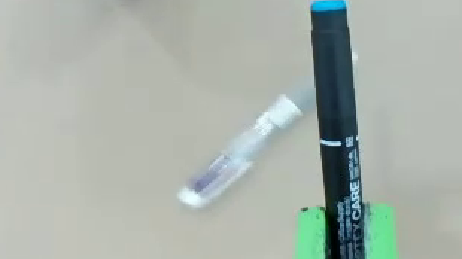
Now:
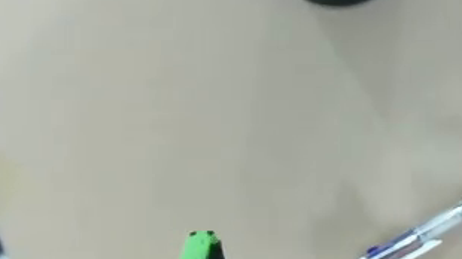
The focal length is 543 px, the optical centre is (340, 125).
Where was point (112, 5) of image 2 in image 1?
out of view
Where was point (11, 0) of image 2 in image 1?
out of view
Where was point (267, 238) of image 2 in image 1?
[108, 192]
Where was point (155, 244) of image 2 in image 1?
[23, 221]
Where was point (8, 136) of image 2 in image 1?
out of view
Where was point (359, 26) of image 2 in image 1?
[157, 2]
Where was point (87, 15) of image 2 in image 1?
out of view
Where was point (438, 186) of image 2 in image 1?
[237, 114]
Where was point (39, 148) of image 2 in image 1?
out of view
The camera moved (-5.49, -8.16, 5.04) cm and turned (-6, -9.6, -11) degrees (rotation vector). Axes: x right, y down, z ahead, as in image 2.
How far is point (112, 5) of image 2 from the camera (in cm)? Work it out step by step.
In image 1: out of view, so can't triangulate
Depth by eye: about 34.0 cm
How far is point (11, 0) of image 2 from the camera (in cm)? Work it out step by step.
In image 1: out of view, so can't triangulate
Depth by eye: about 36.3 cm
